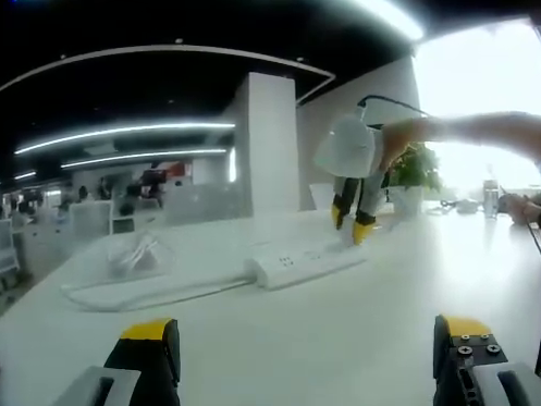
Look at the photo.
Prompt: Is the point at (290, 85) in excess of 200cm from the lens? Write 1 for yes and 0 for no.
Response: 1

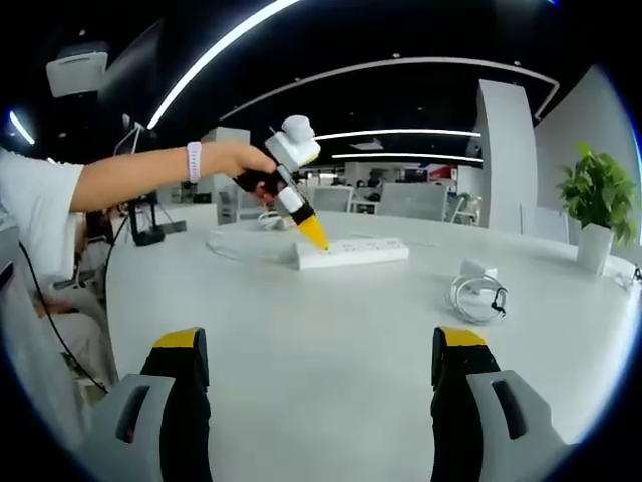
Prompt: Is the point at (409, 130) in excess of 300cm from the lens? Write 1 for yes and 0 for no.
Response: 1

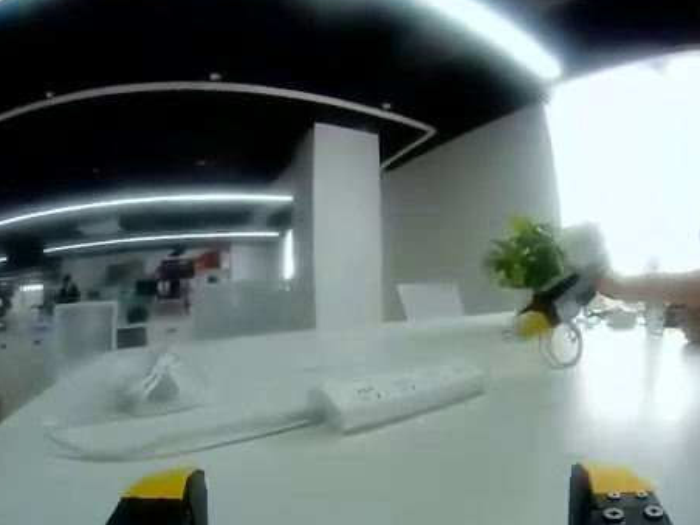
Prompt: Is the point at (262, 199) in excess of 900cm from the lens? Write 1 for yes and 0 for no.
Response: 0

